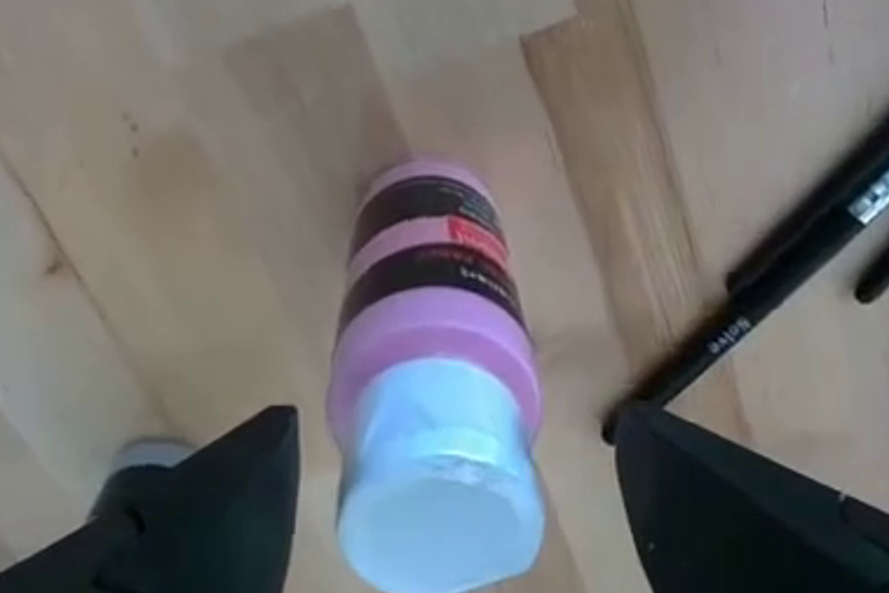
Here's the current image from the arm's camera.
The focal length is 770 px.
Question: Report fingertip-to-pink bottle range. Measure in cm.
Answer: 1.6

Question: what's the side-to-side gap from the fingers to the white cap
Measure in cm. Positive means right.
Answer: -0.6

